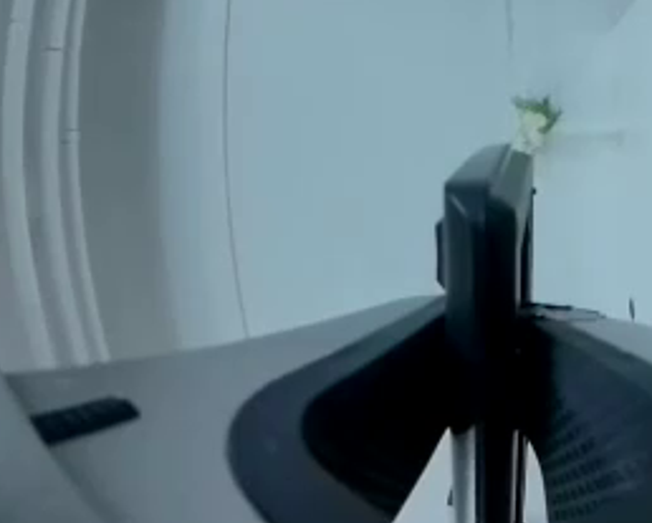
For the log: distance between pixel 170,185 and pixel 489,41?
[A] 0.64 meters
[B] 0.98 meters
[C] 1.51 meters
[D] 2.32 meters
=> C
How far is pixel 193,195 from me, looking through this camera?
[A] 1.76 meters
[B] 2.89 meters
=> A
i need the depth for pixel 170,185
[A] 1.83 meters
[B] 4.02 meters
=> A
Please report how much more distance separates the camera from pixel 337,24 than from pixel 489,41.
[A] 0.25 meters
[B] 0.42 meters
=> A
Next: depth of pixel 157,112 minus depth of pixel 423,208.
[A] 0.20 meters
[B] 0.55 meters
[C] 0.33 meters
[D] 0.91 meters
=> B
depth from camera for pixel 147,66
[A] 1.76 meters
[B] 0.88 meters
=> A
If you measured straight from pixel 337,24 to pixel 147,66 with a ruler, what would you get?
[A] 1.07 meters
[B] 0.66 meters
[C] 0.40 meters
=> A
